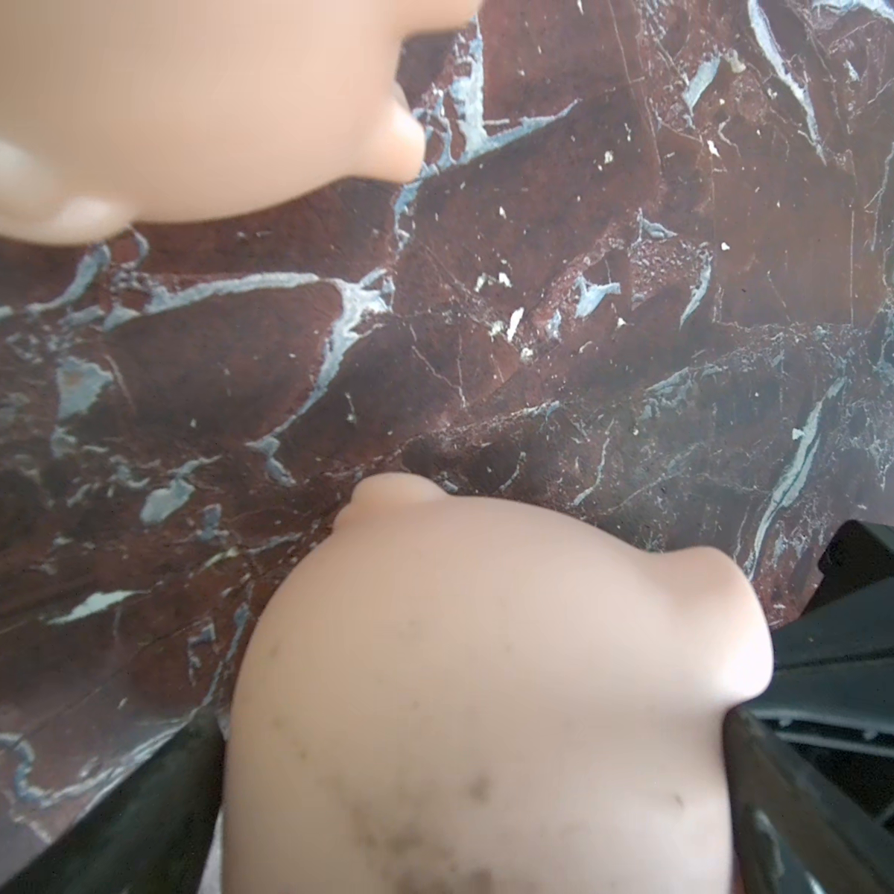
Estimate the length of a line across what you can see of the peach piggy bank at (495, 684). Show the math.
Real size ≈ 9.0 cm
Edge pixels: (237, 684), (766, 684)
Size in pixels = 766 - 237 = 529 px
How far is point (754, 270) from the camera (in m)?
0.243
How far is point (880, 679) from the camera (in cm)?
10.8
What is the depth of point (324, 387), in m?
0.147
